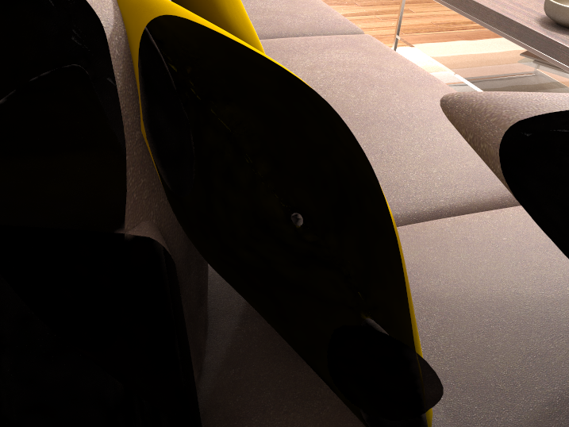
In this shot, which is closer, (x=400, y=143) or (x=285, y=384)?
(x=285, y=384)

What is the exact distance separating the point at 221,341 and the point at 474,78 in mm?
2055

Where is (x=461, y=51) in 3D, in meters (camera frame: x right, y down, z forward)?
(0.74, -0.68, 3.02)

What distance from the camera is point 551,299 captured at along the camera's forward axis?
1.11m

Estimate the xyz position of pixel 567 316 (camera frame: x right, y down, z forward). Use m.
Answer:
(0.42, 0.15, 1.07)

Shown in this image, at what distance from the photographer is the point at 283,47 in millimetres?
2031

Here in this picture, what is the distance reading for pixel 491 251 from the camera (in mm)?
1224

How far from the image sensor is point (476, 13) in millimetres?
2622

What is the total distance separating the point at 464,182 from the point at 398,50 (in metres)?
2.45

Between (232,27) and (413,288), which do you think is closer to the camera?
(413,288)

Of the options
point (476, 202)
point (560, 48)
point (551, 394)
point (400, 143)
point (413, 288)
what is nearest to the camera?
point (551, 394)

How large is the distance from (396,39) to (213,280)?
226 centimetres

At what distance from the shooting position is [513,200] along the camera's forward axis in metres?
1.45

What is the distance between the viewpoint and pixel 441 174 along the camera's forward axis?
147cm

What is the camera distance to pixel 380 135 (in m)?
1.57

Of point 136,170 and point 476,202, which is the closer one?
point 136,170

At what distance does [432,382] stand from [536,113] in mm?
356

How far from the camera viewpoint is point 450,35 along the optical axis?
3.19m

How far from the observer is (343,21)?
232cm

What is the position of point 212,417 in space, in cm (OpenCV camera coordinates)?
(-9, 26, 90)

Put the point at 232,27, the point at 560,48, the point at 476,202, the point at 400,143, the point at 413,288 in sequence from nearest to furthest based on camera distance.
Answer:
the point at 413,288, the point at 476,202, the point at 400,143, the point at 232,27, the point at 560,48

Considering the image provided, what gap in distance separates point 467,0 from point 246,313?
1.99m

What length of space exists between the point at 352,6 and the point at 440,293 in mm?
3583
